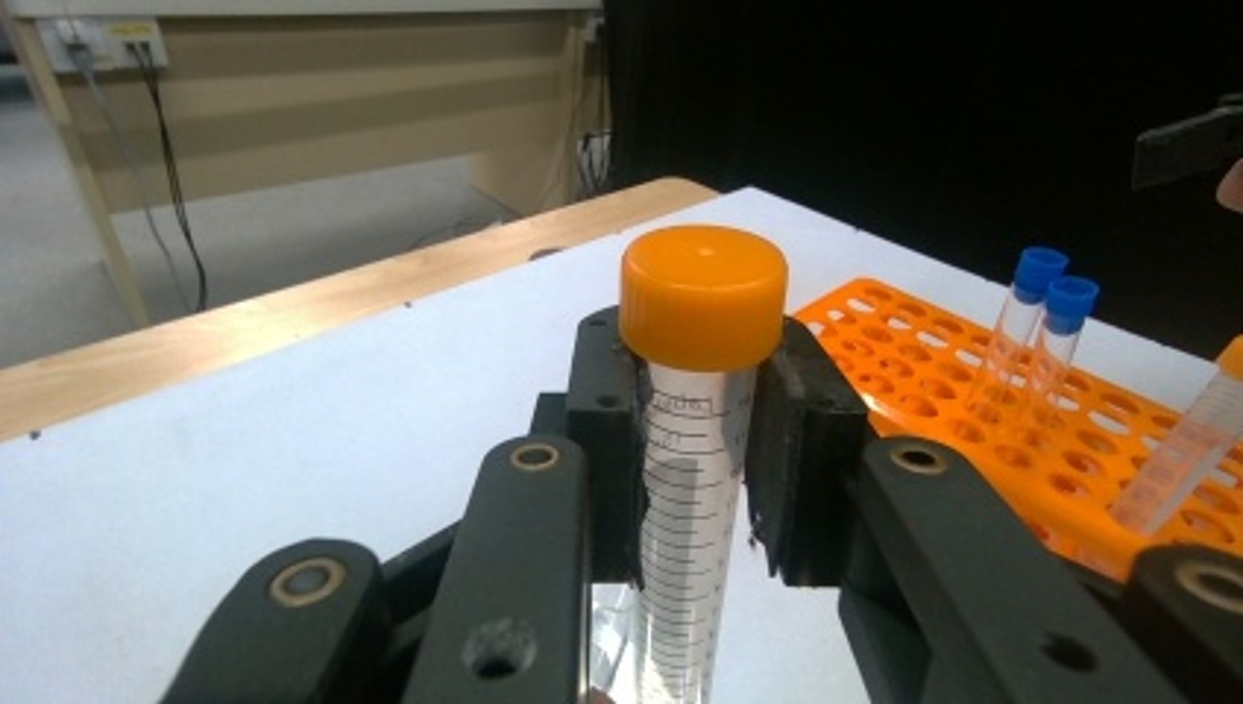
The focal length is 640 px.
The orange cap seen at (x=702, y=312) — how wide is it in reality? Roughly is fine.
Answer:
Roughly 2 centimetres.
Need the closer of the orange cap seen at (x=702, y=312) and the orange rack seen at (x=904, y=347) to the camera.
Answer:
The orange cap.
